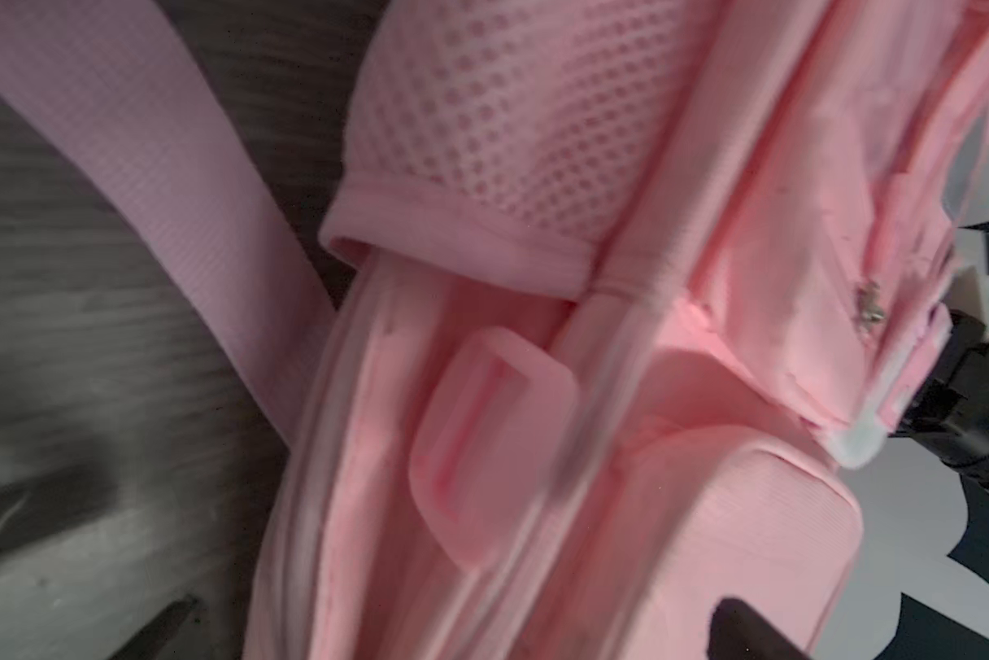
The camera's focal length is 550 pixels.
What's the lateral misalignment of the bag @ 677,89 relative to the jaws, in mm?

37 to the right

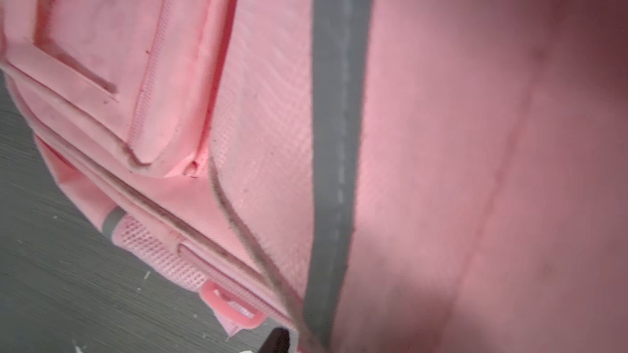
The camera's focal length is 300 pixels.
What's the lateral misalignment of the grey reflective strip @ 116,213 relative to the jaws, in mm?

126 to the left

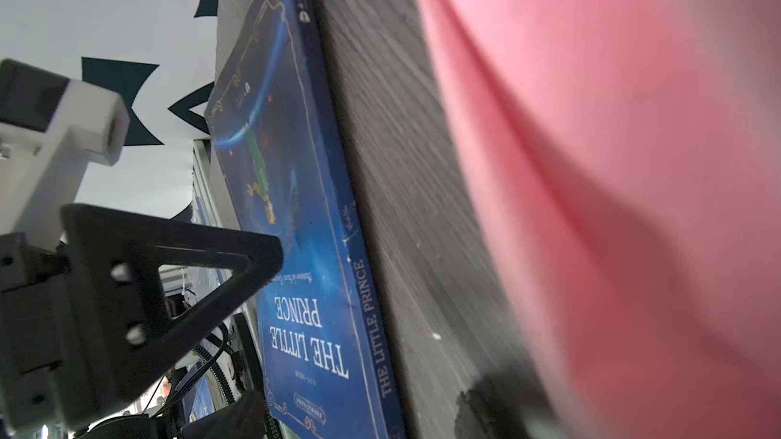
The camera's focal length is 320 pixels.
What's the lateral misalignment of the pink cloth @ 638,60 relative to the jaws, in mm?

49 to the right

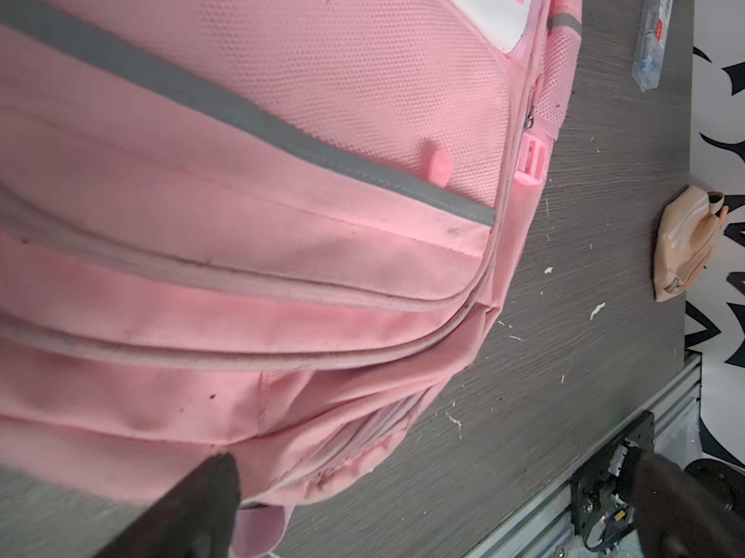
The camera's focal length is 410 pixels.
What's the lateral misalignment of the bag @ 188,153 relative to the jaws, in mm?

77 to the left

